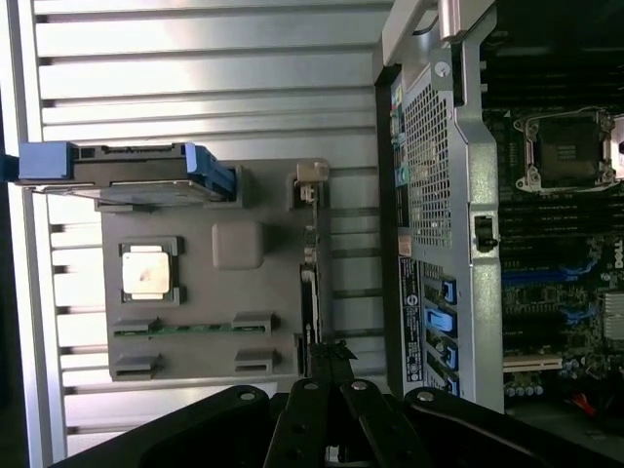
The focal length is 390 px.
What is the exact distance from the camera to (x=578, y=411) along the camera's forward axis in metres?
0.340

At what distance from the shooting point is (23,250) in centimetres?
36.9

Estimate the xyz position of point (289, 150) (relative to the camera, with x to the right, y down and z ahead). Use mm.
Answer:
(-21, -85, 373)

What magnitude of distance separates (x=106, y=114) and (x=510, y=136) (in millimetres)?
387

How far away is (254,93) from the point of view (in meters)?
0.372

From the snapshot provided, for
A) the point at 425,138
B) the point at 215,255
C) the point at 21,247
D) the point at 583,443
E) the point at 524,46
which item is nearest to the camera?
the point at 215,255

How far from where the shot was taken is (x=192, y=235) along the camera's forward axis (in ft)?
1.203

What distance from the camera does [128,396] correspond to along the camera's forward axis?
0.377 meters

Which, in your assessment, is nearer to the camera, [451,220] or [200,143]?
[451,220]

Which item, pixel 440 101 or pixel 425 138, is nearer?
pixel 440 101

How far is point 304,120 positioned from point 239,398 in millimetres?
317

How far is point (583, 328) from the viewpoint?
0.366m

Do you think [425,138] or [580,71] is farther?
[580,71]

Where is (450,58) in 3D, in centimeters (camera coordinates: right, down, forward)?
(8.1, -10.5, 22.1)

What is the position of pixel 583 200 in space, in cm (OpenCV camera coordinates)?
(25.9, -3.6, 36.1)

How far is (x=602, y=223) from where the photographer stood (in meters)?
0.360

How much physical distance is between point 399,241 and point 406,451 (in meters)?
0.293

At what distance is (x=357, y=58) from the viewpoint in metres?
0.372

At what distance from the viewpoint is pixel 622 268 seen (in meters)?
0.366

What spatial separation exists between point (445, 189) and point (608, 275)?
24.3 centimetres

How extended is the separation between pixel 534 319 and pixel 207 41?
0.414 meters

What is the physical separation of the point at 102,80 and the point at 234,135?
138 mm

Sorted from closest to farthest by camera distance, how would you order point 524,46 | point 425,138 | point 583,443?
point 425,138 → point 583,443 → point 524,46
